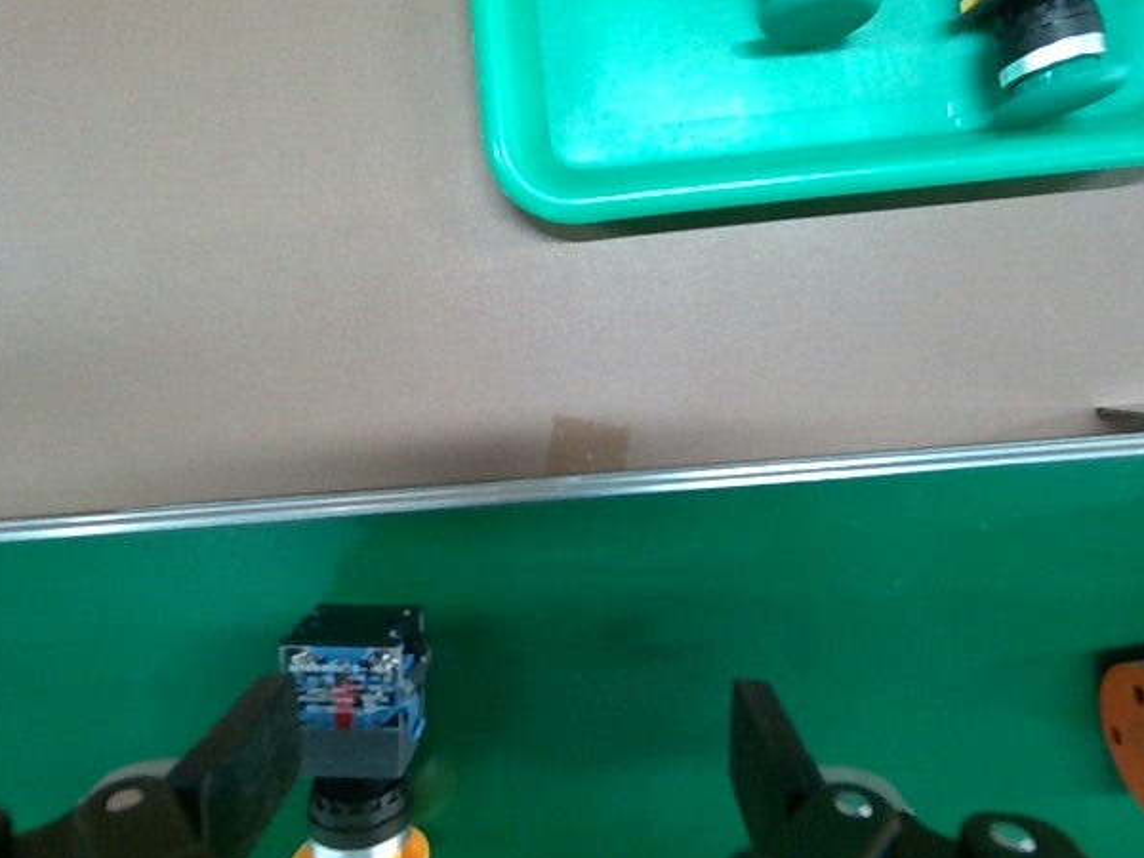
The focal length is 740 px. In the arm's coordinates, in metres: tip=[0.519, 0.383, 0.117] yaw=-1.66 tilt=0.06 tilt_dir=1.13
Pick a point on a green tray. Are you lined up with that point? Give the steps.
Green tray: at (635, 90)
Going straight down, the gripper lands at: (542, 613)
Error right in the image ≈ 0.031 m
Error up in the image ≈ 0.169 m
Image right, in the arm's axes = (cos(yaw), sin(yaw)) = (cos(-1.66), sin(-1.66)) = (-0.089, -0.996)
Image up, in the arm's axes = (-sin(yaw), cos(yaw)) = (0.996, -0.089)
Move = error right × image right + error up × image up = 0.031 × (-0.089, -0.996) + 0.169 × (0.996, -0.089) = (0.166, -0.046) m
Goal = tip + move = (0.519, 0.383) + (0.166, -0.046) = (0.685, 0.337) m
Length of the move = √(0.166² + (-0.046)²) = 0.172 m
Lined up (within 0.02 m)? 0.172 ≥ 0.02, so no
